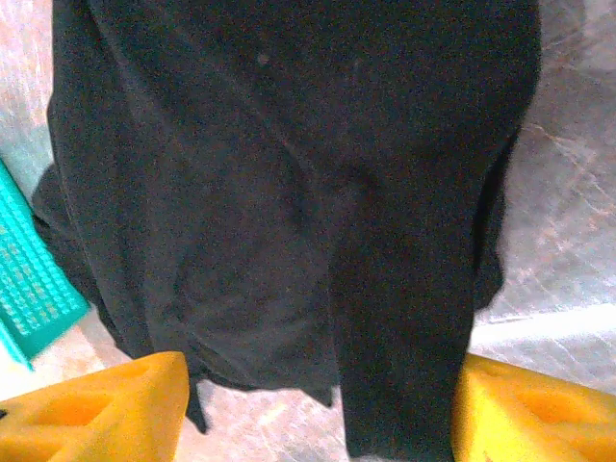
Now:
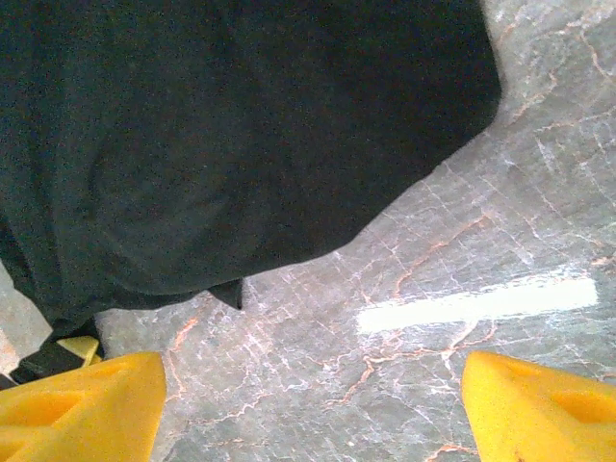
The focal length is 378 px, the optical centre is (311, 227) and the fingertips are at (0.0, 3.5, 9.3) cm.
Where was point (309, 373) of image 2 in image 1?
out of view
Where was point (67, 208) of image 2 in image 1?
[157, 307]
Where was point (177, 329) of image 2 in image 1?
[267, 409]
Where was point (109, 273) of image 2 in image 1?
[197, 357]
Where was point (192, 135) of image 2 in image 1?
[271, 260]
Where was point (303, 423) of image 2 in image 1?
out of view
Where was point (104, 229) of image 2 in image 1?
[192, 328]
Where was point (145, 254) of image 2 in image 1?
[233, 353]
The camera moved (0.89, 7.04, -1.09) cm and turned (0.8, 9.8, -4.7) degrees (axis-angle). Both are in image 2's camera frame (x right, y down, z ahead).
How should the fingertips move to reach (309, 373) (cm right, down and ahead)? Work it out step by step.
Match in image 1: out of view, so can't triangulate
Depth by eye ≈ 25.6 cm
Right of the camera = (x − centre x) × depth / focal length = (309 − 311) × 25.6 / 378 = -0.1 cm
Down from the camera = (y − centre y) × depth / focal length = (373 − 227) × 25.6 / 378 = 9.9 cm
From the fingertips = (right, down, depth) − fingertips = (-0.1, 9.9, 25.6) − (0.0, 3.5, 9.3) = (-0.1, 6.4, 16.3) cm
Between the fingers? no
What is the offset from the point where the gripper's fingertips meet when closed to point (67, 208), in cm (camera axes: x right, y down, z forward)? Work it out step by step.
Match in image 1: (157, 307)
Lens distortion: small
Without the rotation = (157, 307) rotated by (-0.8, -9.8, 4.7) degrees = (67, 303)
Disparity in y = 303 − 208 = 95 px
Pixels from centre = 303 − 227 = 76 px
Depth = (focal length × move down − pixels from centre × move ahead) / disparity = (378 × 7.04 − 76 × (-1.09)) / 95 = (2661.12 − (-82.84)) / 95 = 2743.96 / 95 = 28.9 cm
Right of the camera ≈ -18.9 cm
Down from the camera ≈ -1.5 cm
From the fingertips = (right, down, depth) − fingertips = (-18.9, -1.5, 28.9) − (0.0, 3.5, 9.3) = (-18.9, -5.0, 19.6) cm
Between the fingers? no
